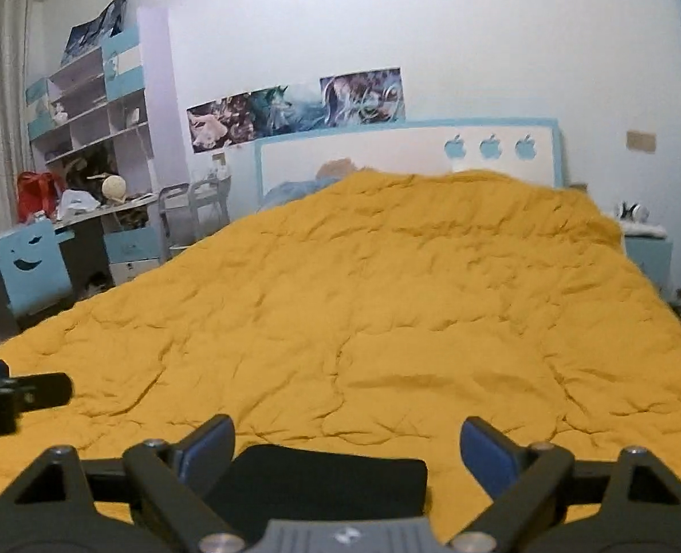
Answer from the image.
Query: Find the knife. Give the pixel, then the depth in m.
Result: No knife in view
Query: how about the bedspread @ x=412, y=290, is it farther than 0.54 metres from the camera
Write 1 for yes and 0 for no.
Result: 1
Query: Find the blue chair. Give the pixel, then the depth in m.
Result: x=34, y=267, 1.73 metres
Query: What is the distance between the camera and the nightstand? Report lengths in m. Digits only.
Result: 1.47
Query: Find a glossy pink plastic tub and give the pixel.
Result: Glossy pink plastic tub not visible
